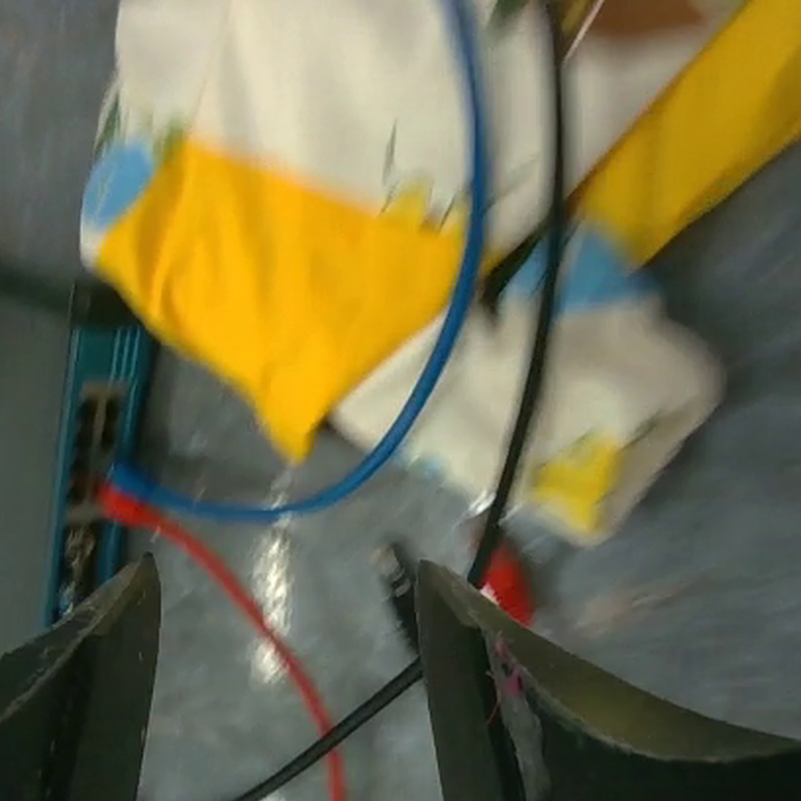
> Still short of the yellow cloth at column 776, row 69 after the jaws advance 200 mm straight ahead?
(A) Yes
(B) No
B
